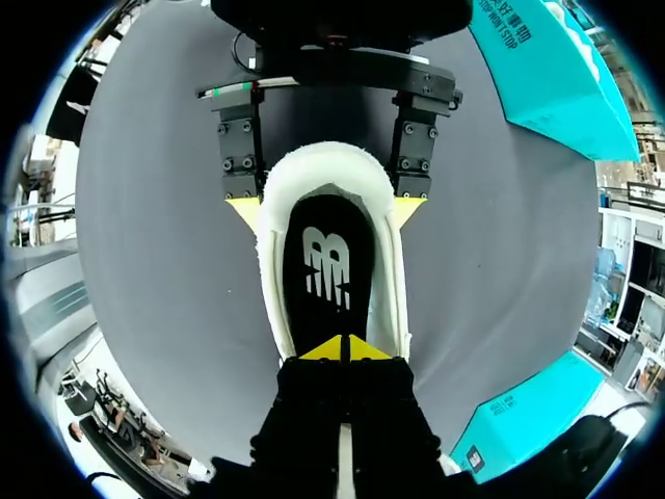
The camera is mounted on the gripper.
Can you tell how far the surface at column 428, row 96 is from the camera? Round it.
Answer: Estimated at 3 in.
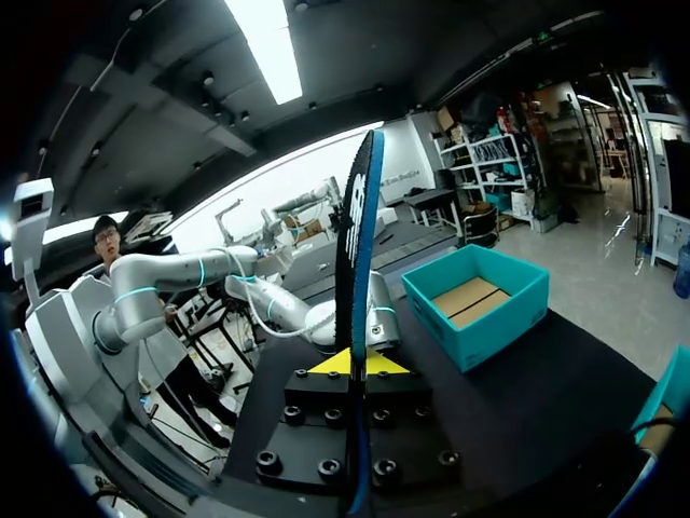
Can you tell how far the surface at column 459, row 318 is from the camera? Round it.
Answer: Estimated at 25 in.
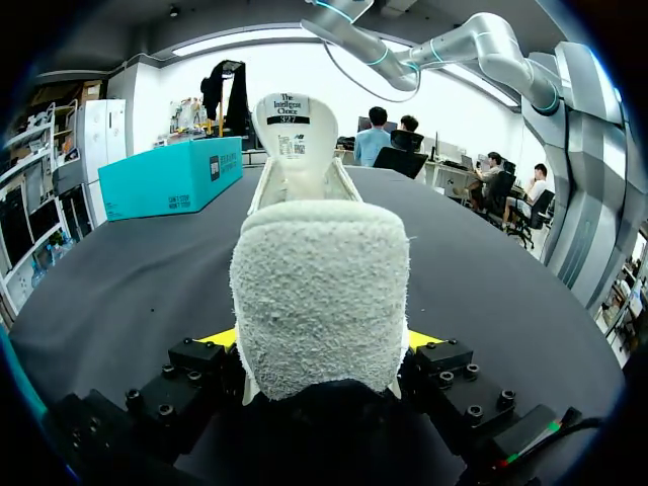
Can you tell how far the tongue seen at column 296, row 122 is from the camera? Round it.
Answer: Estimated at 5 in.
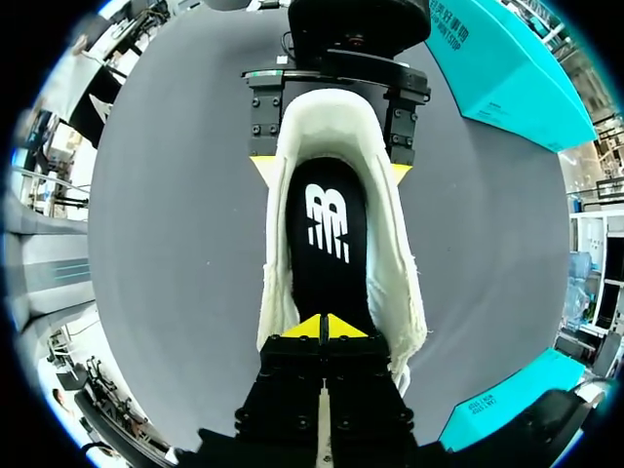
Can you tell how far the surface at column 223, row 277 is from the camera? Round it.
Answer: Estimated at 7 in.
